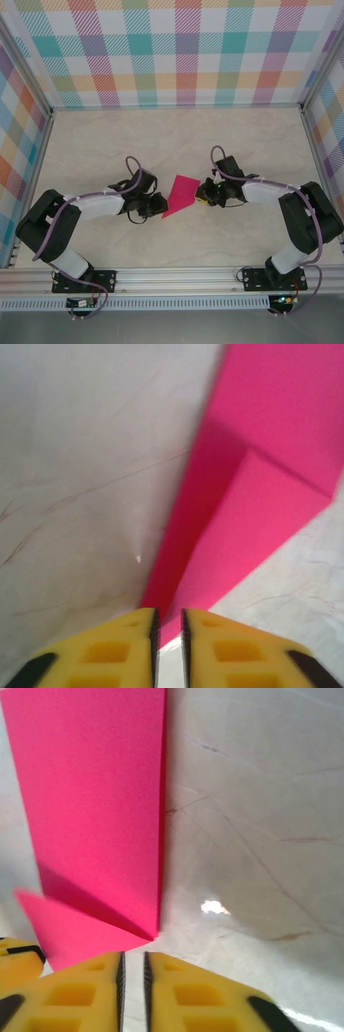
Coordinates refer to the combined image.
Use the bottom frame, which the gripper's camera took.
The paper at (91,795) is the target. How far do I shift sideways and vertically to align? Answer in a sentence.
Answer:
Centering the claw on the paper at (91,795) means moving it 0.7 in left and 1.8 in up.
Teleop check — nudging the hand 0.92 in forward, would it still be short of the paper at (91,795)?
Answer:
Yes.
